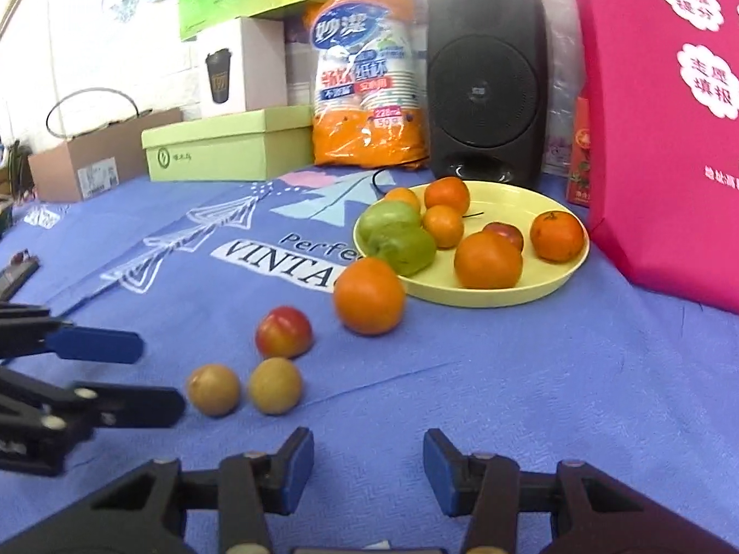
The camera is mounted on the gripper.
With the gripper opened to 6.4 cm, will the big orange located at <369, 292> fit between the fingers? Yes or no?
yes
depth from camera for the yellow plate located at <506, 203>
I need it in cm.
approximately 35.2 cm
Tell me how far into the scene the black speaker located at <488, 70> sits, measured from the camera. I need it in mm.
approximately 318 mm
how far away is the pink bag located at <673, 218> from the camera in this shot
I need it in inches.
approximately 8.7 in
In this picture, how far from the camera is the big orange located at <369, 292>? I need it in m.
approximately 0.221 m
